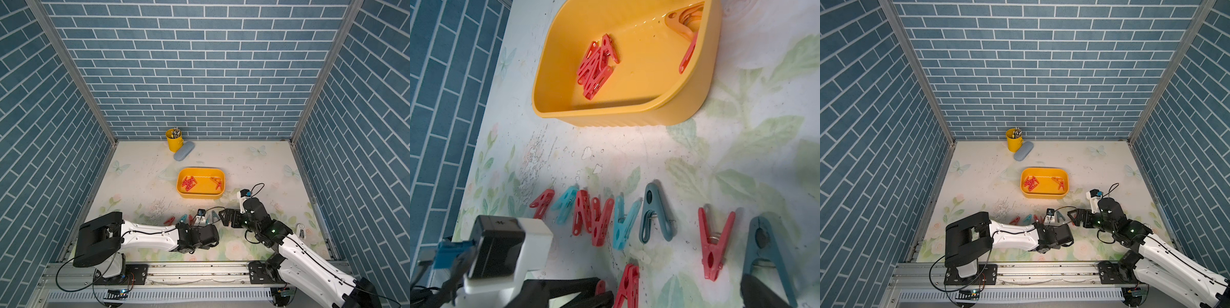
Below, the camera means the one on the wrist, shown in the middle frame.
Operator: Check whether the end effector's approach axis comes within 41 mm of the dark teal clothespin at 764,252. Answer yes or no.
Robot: no
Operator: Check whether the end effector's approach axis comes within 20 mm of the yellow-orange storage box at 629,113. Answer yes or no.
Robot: no
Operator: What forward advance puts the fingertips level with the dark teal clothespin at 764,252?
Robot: 46 mm
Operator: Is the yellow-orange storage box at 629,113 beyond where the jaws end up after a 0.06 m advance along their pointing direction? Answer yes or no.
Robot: yes
